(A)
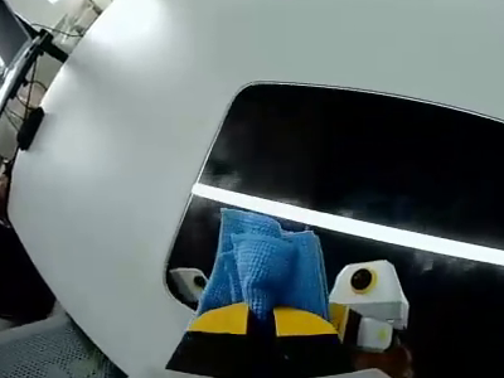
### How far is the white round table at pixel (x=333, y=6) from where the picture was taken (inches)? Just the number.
7.5

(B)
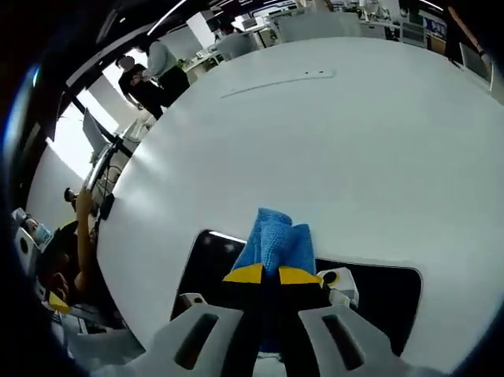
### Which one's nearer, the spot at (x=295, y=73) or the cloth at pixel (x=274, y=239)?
cloth at pixel (x=274, y=239)

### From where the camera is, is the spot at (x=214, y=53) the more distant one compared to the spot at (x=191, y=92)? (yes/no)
Yes.

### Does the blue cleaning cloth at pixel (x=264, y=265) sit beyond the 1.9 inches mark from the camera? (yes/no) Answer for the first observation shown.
Yes.

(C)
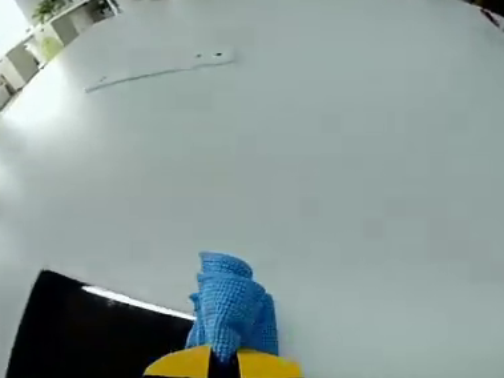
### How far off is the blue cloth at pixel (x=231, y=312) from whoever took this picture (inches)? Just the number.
4.0

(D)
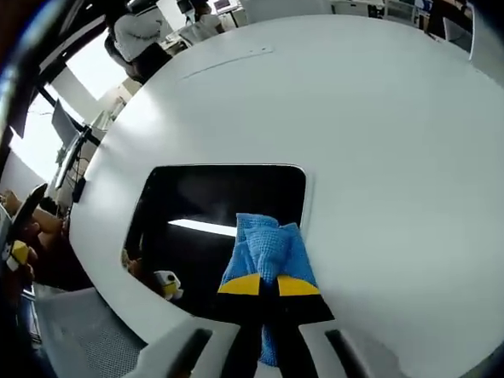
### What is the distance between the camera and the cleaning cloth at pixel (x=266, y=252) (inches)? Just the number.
4.0

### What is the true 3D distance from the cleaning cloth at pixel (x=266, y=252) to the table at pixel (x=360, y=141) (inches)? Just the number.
5.6

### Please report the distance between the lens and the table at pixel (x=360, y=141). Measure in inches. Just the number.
6.1

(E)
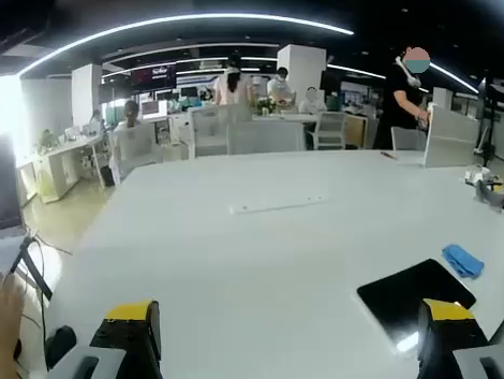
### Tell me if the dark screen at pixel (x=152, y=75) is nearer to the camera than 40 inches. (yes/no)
No.

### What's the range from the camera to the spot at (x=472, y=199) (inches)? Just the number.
27.0

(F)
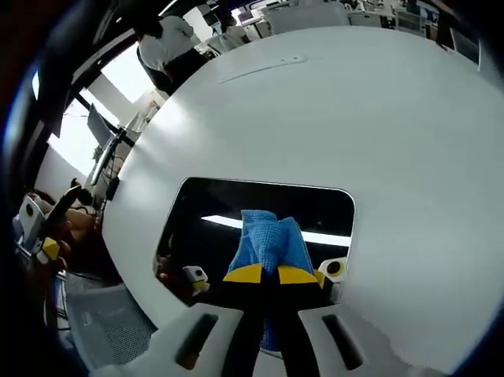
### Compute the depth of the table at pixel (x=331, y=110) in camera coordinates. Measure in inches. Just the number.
7.3

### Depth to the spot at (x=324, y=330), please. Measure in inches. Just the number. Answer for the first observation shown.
3.3

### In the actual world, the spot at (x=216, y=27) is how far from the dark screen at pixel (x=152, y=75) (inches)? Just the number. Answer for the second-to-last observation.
80.6

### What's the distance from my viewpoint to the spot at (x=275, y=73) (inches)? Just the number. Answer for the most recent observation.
11.7

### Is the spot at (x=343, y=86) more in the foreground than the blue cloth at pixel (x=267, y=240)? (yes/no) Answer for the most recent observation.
No.

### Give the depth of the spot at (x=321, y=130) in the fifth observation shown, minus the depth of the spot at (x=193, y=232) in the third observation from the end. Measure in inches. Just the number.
99.1

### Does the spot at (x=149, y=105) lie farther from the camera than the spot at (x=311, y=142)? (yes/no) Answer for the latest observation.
Yes.

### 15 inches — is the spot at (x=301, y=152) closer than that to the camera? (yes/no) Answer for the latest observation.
Yes.

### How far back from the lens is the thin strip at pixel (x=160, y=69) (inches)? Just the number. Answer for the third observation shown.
16.2

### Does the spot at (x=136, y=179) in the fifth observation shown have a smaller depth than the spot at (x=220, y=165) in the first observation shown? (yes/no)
No.

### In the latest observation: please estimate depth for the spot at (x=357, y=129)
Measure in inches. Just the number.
6.2

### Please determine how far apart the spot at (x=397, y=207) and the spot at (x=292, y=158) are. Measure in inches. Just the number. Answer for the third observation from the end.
4.3

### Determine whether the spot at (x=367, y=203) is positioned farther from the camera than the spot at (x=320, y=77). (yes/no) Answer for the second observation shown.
No.

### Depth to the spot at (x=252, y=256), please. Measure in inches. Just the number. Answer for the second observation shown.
4.4

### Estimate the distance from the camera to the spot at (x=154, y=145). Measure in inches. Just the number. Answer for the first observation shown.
8.3

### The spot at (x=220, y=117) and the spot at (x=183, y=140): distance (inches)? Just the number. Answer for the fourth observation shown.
2.6

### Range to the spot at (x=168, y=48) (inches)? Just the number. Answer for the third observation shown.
18.2

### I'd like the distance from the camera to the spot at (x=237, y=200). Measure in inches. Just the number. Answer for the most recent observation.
6.9

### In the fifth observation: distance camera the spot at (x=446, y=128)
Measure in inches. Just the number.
37.4

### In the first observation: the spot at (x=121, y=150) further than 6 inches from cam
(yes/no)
Yes.

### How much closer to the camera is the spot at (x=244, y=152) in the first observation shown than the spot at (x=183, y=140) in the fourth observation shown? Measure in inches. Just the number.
3.2

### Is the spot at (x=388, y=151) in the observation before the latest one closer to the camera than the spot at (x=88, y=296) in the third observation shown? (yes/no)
No.

